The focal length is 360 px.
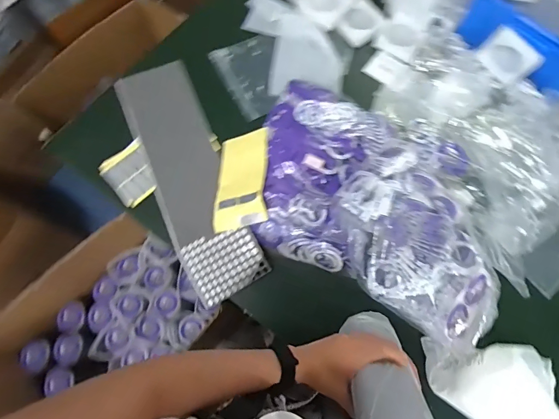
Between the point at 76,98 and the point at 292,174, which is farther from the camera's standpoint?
the point at 76,98

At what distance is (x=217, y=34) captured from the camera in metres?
1.219

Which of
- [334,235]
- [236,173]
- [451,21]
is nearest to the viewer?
[334,235]

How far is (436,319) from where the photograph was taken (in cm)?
61.3

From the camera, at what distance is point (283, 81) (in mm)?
813

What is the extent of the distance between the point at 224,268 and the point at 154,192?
216 mm

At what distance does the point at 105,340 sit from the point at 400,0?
1165 mm

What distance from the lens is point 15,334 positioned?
96.5 cm

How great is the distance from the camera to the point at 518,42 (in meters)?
0.710

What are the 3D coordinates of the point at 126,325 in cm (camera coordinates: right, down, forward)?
(-42.5, 32.5, 108.1)

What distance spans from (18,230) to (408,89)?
1.095 m

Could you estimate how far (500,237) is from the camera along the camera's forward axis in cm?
61.5

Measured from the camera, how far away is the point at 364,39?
84.5 centimetres

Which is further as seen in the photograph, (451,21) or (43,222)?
(43,222)

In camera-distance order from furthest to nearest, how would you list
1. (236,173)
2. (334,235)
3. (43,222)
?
(43,222), (236,173), (334,235)

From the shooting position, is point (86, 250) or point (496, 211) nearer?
point (496, 211)

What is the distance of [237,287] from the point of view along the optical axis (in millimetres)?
695

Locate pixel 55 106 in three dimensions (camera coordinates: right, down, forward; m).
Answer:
(-0.709, -0.334, 1.199)

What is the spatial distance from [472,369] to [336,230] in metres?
0.324

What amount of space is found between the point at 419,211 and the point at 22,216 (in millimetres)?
1041

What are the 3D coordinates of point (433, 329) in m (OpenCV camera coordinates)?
(0.270, 0.207, 0.627)

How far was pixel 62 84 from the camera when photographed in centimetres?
116.7

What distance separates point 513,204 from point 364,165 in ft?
1.005
